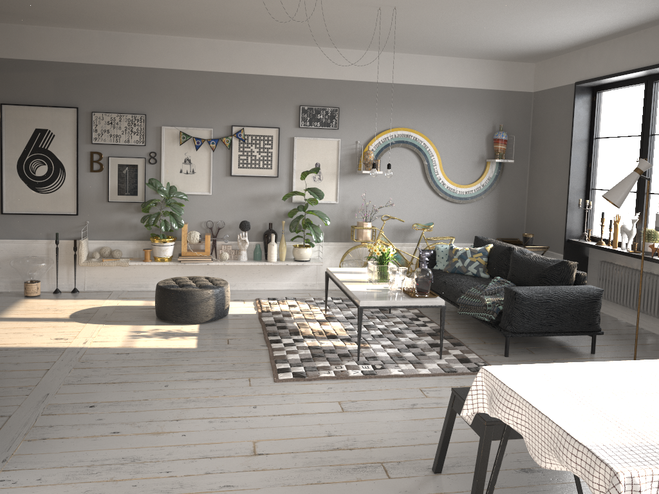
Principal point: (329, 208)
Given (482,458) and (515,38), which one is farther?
(515,38)

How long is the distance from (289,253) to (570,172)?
348cm

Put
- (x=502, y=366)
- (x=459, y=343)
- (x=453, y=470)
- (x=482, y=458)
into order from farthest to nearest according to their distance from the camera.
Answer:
(x=459, y=343), (x=453, y=470), (x=482, y=458), (x=502, y=366)

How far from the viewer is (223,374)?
13.8 ft

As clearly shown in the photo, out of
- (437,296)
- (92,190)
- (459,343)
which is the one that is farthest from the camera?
(92,190)

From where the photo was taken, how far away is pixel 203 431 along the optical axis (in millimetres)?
3309

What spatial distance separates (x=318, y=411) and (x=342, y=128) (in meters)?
4.16

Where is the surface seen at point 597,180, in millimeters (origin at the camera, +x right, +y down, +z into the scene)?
(3178, -328, 6751)

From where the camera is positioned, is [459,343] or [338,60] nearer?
[459,343]

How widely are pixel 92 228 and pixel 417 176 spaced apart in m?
4.01

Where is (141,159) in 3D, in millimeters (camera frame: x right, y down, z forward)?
(-2198, -572, 6650)

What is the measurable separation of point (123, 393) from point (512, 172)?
5632mm

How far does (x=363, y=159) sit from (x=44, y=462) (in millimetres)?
5004

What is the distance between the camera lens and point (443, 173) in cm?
735

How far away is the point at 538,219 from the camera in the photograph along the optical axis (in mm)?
7345

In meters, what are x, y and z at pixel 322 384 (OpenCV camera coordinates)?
(-0.05, 1.26, 4.08)

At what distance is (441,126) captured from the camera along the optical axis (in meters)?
7.34

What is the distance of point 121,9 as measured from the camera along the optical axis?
18.1 feet

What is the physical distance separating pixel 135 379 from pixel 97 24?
13.1 ft

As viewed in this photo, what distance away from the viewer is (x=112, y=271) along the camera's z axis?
264 inches

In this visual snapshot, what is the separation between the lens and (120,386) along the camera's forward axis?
392 centimetres

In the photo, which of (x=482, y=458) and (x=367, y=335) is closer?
(x=482, y=458)

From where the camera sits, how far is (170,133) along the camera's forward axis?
6690mm
